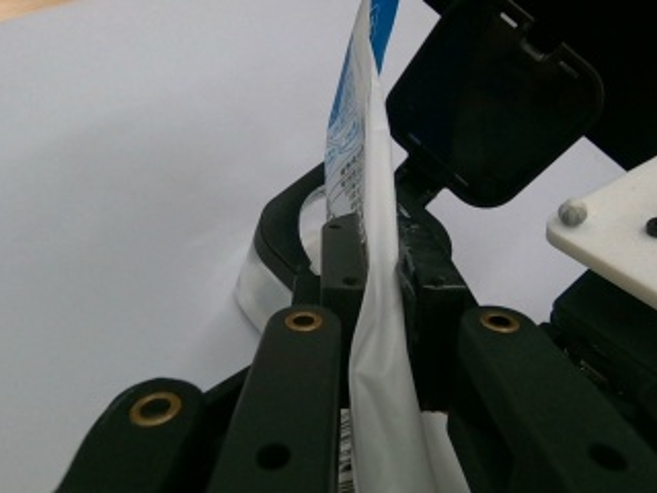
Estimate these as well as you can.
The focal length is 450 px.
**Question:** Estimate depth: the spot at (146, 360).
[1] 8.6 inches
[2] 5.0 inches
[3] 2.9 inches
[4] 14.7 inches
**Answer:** [1]

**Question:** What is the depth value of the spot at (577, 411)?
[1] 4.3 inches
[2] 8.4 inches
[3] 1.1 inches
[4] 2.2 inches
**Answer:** [4]

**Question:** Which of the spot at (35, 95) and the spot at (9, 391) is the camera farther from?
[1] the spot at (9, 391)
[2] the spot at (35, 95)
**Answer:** [2]

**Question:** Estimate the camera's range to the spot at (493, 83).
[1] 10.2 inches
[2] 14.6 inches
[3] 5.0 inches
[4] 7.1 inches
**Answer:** [4]

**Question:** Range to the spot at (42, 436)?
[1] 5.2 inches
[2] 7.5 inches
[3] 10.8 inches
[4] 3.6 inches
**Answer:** [2]

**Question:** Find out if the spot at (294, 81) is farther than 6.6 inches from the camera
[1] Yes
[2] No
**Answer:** [1]

